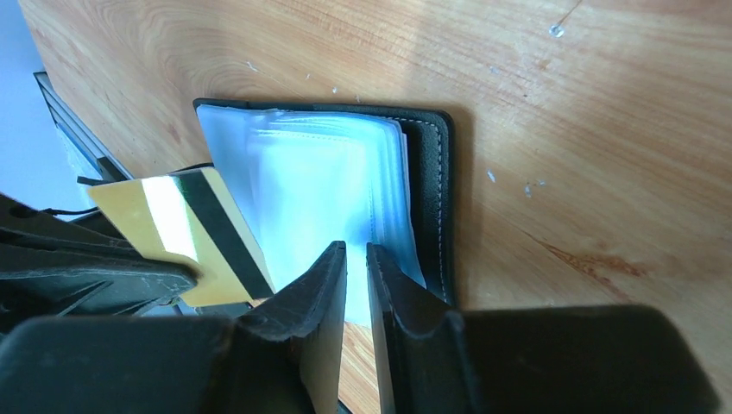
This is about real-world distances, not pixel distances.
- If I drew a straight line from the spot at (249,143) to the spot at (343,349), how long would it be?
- 5.1 inches
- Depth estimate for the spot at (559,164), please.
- 3.7 inches
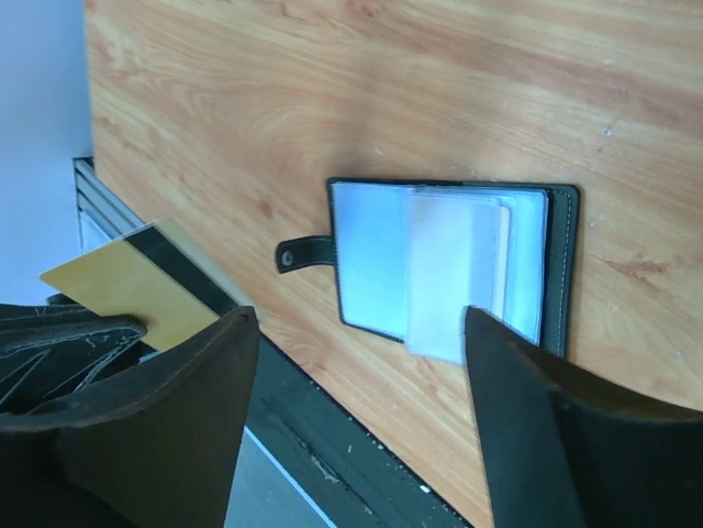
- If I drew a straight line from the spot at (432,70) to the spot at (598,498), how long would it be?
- 8.7 inches
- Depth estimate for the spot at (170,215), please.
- 19.3 inches
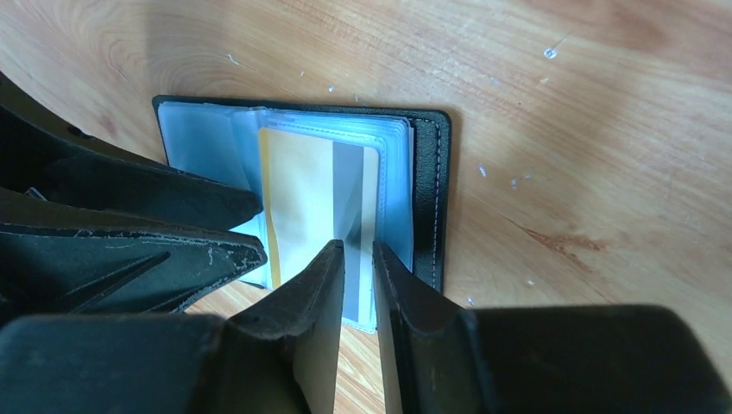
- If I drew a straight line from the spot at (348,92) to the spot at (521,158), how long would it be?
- 2.6 inches
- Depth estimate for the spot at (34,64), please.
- 9.9 inches
